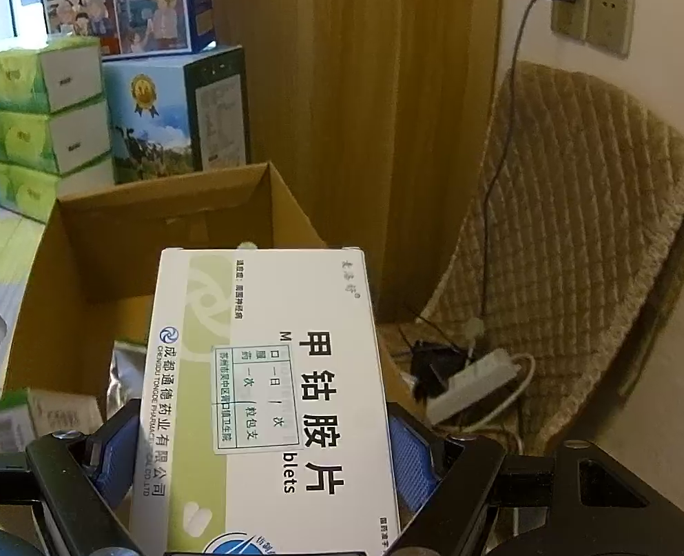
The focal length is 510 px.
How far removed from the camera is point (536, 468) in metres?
0.09

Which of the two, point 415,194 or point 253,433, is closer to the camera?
point 253,433

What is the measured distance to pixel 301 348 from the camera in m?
0.14

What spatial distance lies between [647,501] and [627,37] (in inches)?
27.84

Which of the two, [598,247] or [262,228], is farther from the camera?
[598,247]

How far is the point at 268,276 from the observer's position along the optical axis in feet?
0.50

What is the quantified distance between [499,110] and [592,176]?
230 millimetres

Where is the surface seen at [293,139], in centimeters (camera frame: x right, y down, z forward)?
(-7.7, -22.9, 83.4)

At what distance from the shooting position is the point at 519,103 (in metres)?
0.75

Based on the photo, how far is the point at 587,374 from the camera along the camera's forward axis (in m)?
0.63

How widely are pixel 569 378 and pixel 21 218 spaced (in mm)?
823

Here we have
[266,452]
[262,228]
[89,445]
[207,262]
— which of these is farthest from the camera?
[262,228]

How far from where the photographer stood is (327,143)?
85.7 cm

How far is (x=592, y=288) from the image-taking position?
2.080 feet

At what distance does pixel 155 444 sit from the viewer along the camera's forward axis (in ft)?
0.38

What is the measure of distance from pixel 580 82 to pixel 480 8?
0.27 metres

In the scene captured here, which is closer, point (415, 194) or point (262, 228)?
point (262, 228)

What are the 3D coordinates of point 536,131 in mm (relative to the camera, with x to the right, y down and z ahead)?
(301, -220, 728)

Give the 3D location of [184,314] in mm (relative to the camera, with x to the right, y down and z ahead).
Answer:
(-44, 10, 140)

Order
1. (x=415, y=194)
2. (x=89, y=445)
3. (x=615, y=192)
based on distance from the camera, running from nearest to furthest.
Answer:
(x=89, y=445) < (x=615, y=192) < (x=415, y=194)

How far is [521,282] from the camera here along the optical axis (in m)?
0.79

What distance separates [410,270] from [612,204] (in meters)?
0.53

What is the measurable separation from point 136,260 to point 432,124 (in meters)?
0.62
